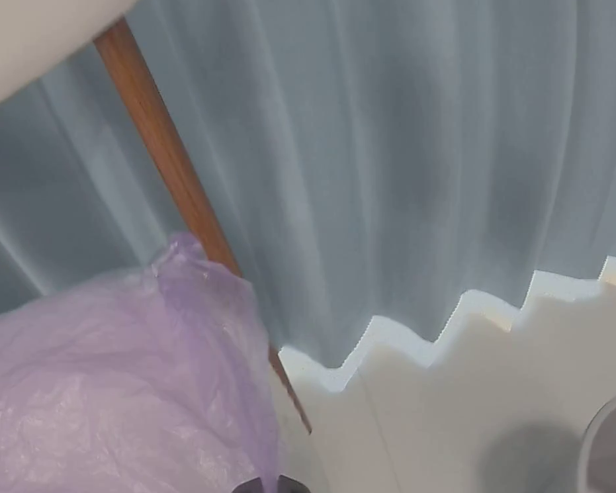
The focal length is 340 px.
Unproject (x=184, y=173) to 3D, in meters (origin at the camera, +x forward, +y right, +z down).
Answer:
(0.273, -0.100, -0.063)

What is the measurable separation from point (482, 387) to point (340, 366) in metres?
0.277

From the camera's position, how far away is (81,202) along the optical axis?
42.2cm

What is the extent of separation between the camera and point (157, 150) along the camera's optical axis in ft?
0.843

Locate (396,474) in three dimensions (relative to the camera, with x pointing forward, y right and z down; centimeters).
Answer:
(46.7, 15.2, 35.5)

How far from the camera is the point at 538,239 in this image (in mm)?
570

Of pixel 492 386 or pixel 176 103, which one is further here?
pixel 492 386

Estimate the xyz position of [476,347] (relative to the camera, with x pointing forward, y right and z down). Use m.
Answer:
(0.645, 0.344, 0.191)

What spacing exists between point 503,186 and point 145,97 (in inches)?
22.30

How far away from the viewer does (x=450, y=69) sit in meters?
0.379

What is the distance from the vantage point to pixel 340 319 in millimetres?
578

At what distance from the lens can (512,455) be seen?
0.453 meters

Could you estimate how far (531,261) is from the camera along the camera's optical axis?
598mm

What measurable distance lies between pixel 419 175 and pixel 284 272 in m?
0.244

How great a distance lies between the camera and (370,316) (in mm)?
690

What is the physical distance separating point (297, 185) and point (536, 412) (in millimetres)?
552

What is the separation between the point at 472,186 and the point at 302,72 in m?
0.346

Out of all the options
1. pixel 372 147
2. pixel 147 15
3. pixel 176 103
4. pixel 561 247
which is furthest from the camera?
pixel 561 247

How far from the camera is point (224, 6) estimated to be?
315 mm

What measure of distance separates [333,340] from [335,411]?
13.9 cm

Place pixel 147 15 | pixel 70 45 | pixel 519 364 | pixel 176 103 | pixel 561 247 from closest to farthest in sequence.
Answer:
pixel 70 45 < pixel 147 15 < pixel 176 103 < pixel 519 364 < pixel 561 247

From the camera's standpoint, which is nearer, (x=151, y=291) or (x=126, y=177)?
(x=151, y=291)

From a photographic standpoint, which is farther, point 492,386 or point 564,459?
point 492,386
